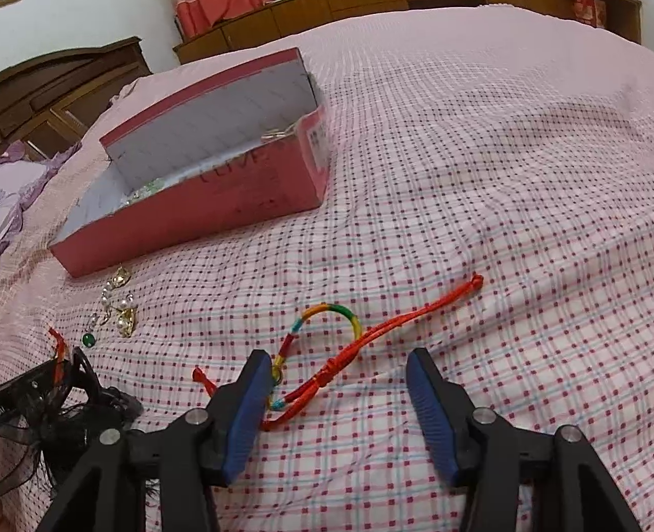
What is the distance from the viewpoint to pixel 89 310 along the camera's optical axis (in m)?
0.195

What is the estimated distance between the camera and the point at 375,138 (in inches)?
9.04

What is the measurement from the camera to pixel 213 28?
5.116ft

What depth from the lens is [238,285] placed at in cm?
16.4

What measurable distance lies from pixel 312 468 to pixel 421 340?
63 mm

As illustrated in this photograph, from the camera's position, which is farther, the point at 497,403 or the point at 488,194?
the point at 488,194

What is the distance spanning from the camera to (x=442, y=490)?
0.071m

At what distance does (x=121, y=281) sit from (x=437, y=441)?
0.236 metres

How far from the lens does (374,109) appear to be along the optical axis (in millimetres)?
272

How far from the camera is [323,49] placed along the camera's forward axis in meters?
0.575

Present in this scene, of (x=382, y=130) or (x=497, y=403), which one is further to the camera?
(x=382, y=130)

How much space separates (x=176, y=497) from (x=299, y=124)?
7.31 inches

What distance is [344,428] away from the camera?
100 millimetres

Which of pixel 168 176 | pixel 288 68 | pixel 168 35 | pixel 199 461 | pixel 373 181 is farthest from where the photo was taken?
pixel 168 35

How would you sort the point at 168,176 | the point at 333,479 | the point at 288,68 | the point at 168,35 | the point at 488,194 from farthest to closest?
1. the point at 168,35
2. the point at 168,176
3. the point at 288,68
4. the point at 488,194
5. the point at 333,479

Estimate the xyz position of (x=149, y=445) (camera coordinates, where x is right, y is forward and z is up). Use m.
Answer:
(-0.049, 0.065, -0.048)

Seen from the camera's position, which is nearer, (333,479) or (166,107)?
(333,479)

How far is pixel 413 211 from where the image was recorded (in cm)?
16.4

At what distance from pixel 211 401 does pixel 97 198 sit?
35.1 centimetres

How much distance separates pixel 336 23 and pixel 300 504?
1.282m

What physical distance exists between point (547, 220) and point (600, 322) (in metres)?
0.061

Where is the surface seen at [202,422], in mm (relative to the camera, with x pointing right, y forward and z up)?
(-34, 72, -42)

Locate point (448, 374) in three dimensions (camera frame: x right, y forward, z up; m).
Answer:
(0.045, 0.105, -0.040)
